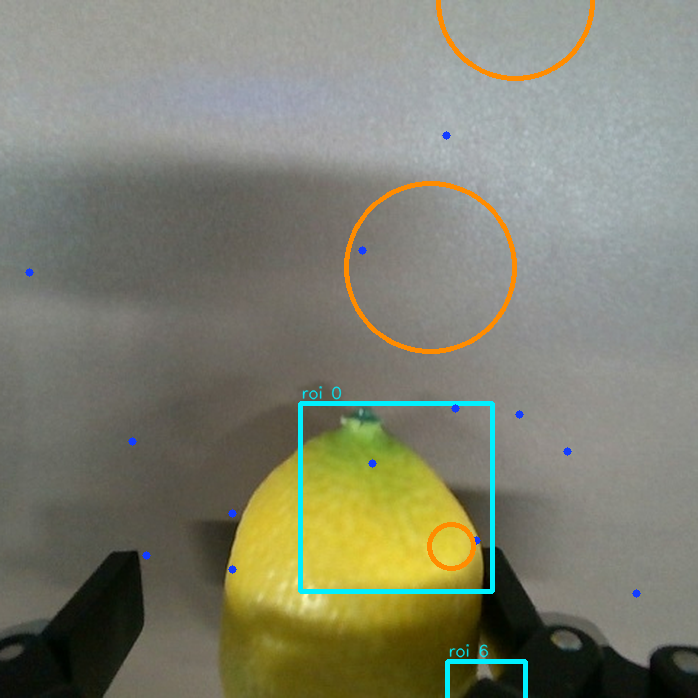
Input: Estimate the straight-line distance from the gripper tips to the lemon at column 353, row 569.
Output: 6.0 centimeters
